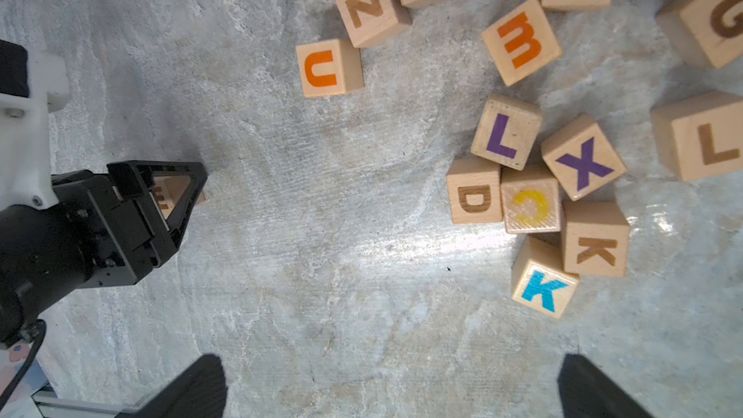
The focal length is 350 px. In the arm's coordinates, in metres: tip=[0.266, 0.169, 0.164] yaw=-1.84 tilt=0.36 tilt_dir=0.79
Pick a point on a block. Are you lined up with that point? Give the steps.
Block: pixel (704, 127)
Spot straight below the gripper: (466, 204)
Offset right in the picture: about 0.106 m
Offset up in the picture: about 0.049 m
Picture right, in the arm's axes = (cos(yaw), sin(yaw)) = (cos(-1.84), sin(-1.84)) = (-0.266, -0.964)
Picture up, in the arm's axes = (-sin(yaw), cos(yaw)) = (0.964, -0.266)
Move = offset right * picture right + offset up * picture up = 0.106 * (-0.266, -0.964) + 0.049 * (0.964, -0.266) = (0.019, -0.115) m
Target = tip + move = (0.266, 0.169) + (0.019, -0.115) = (0.285, 0.054) m
Length of the move = sqrt(0.019^2 + (-0.115)^2) = 0.117 m
Lined up (within 0.02 m)? 0.117 >= 0.02, so no
